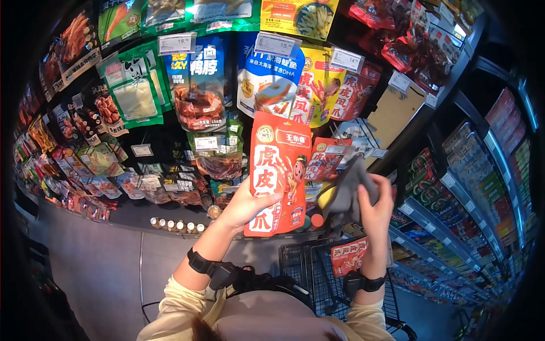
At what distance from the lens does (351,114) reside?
0.58 meters

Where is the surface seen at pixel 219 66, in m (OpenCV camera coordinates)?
(-0.133, -0.242, 0.331)

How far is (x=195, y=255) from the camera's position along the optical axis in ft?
0.91

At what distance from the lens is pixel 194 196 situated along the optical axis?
0.84 meters

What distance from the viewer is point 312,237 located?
146.9 centimetres

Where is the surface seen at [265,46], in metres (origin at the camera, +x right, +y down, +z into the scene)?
(-0.023, -0.226, 0.256)

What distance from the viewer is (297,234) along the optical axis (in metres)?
1.35

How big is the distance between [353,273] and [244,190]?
0.940 feet

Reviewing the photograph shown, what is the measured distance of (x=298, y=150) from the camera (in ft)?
1.21

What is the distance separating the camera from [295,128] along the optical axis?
371 mm

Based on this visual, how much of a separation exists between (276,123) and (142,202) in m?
1.46

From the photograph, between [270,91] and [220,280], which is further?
[270,91]

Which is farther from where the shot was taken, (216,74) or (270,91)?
(270,91)

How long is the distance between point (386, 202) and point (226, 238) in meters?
0.31

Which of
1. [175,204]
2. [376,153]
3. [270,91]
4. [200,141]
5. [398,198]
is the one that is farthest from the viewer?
[175,204]

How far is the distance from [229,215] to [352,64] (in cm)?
38.4

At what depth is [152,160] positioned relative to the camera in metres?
0.96

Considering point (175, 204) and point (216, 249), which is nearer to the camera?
point (216, 249)

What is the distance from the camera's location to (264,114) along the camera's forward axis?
310mm

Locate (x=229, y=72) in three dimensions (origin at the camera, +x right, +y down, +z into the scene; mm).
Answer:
(-147, -303, 455)

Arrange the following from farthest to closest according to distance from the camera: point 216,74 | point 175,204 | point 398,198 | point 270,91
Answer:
1. point 175,204
2. point 398,198
3. point 270,91
4. point 216,74

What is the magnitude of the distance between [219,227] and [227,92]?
422 mm

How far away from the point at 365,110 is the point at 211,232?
0.97 meters
